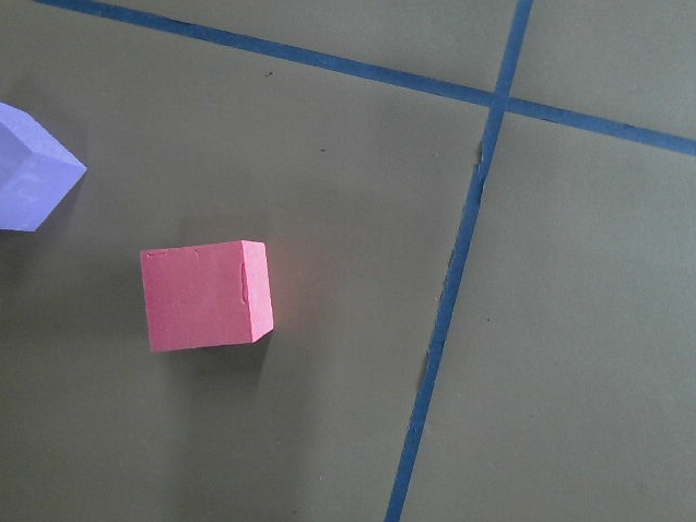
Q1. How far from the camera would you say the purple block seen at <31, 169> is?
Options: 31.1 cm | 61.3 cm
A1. 31.1 cm

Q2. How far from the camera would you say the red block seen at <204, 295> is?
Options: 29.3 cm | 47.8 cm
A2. 29.3 cm

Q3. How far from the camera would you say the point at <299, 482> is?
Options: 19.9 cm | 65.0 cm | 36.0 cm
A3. 36.0 cm

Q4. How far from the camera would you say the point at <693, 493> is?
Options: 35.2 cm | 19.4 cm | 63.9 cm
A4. 35.2 cm

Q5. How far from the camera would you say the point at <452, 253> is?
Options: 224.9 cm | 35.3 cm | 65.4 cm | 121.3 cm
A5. 35.3 cm

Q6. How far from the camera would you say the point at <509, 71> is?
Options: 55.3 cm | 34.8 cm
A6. 34.8 cm

